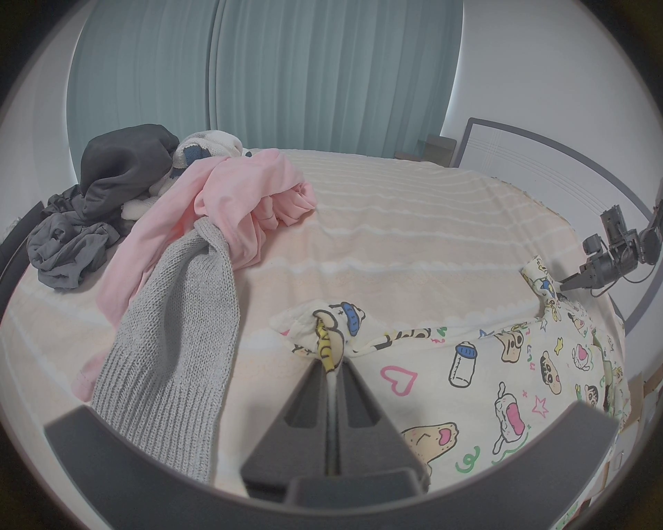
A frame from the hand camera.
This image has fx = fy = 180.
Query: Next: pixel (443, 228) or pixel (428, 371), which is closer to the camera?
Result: pixel (428, 371)
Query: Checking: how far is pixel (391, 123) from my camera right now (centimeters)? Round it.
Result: 110 cm
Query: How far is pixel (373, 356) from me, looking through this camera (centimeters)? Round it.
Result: 10 cm
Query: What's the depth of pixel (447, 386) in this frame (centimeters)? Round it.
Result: 9 cm
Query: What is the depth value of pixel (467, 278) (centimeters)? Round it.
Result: 19 cm
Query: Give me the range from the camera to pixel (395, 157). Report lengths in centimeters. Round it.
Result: 132 cm
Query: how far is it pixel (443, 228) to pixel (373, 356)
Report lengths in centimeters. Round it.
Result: 29 cm
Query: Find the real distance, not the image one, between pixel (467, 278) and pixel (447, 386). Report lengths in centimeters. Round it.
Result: 16 cm
